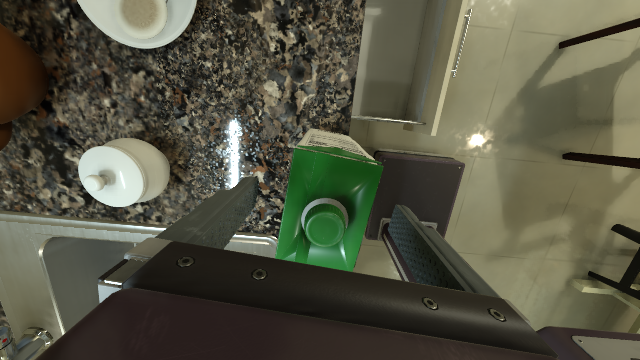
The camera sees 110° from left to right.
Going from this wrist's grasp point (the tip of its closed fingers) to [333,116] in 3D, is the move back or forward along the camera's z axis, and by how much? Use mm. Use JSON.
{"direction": "forward", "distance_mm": 135}

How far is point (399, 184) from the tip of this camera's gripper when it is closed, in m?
0.936

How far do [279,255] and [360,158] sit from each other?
0.294 feet

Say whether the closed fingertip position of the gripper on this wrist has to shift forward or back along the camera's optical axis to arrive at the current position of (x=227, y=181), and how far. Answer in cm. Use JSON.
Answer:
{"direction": "forward", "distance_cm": 16.5}

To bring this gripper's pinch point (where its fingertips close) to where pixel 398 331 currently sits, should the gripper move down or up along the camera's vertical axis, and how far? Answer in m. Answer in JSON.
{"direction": "down", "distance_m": 0.017}

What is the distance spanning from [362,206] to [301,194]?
4.2cm

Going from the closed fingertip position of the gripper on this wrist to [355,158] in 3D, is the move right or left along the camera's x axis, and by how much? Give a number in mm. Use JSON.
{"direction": "right", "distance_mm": 18}

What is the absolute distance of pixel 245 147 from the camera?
334mm

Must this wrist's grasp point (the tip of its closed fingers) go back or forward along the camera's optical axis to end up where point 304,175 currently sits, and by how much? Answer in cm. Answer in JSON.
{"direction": "back", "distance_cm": 3.9}

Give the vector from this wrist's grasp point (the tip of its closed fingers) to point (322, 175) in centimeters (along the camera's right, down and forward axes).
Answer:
(-0.3, -2.3, -3.9)

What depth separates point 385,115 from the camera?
3.327 feet

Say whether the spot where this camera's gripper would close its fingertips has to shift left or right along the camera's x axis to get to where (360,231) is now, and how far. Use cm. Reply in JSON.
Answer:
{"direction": "right", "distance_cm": 2.4}

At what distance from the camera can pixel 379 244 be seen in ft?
4.642

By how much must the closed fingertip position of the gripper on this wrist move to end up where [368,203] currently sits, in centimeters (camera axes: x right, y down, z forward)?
(2.8, -0.4, -3.4)

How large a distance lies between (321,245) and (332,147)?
0.225 ft

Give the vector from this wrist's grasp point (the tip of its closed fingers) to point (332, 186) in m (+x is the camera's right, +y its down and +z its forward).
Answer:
(0.004, -0.016, -0.037)

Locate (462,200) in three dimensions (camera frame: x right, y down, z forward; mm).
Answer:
(834, 120, 1325)

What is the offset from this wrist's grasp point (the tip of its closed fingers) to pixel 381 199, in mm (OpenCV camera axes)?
(286, 72, 885)

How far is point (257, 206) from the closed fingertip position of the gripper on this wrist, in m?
0.206

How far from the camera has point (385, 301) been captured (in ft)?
0.210
